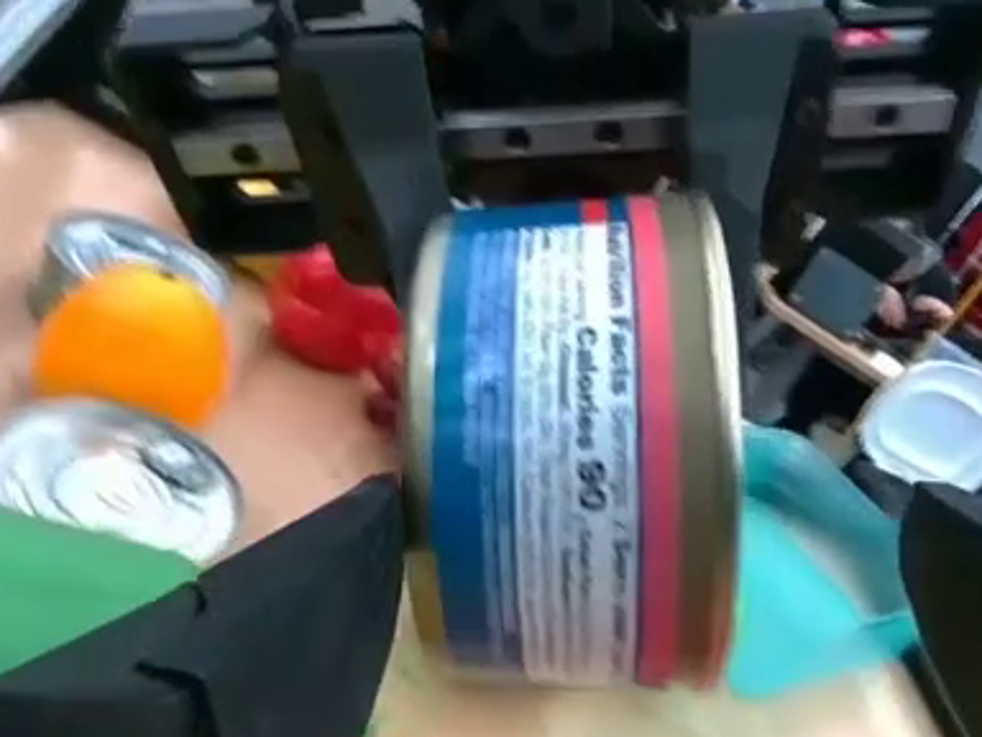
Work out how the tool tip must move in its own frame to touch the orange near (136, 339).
left 177 millimetres, down 44 millimetres, forward 203 millimetres

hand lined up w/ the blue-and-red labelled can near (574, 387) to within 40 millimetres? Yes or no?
yes

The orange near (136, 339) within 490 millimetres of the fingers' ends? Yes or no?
yes

